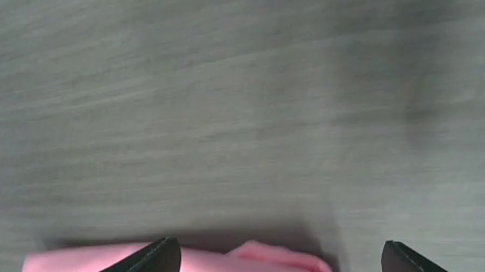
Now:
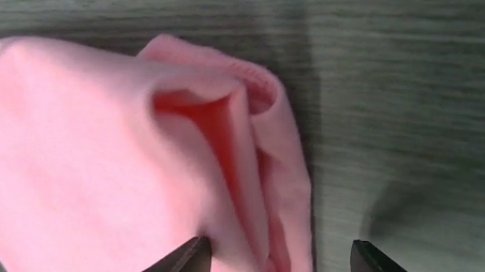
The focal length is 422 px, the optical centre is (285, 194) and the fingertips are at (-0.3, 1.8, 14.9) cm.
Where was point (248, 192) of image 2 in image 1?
out of view
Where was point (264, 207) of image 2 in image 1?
out of view
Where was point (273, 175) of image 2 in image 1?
out of view
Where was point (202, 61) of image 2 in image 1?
[278, 257]
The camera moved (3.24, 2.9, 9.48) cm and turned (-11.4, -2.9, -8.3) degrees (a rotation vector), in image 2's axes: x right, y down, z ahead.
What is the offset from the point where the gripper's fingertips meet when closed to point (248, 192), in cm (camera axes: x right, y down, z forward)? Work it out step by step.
Match in image 1: out of view, so can't triangulate
Depth by eye ≈ 14.2 cm
Right of the camera = (x − centre x) × depth ÷ focal length = (248 − 285) × 14.2 ÷ 422 = -1.2 cm
Down from the camera = (y − centre y) × depth ÷ focal length = (192 − 194) × 14.2 ÷ 422 = -0.1 cm
From the fingertips = (right, down, depth) − fingertips = (-1.2, -0.1, 14.2) − (-0.3, 1.8, 14.9) = (-0.9, -1.9, -0.7) cm
Is that point where the fingertips would close? maybe
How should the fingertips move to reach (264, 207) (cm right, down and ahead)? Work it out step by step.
Match in image 1: out of view, so can't triangulate
Depth by eye ≈ 15.0 cm
Right of the camera = (x − centre x) × depth ÷ focal length = (264 − 285) × 15.0 ÷ 422 = -0.7 cm
Down from the camera = (y − centre y) × depth ÷ focal length = (207 − 194) × 15.0 ÷ 422 = 0.5 cm
From the fingertips = (right, down, depth) − fingertips = (-0.7, 0.5, 15.0) − (-0.3, 1.8, 14.9) = (-0.4, -1.3, 0.1) cm
Is that point where the fingertips would close? maybe
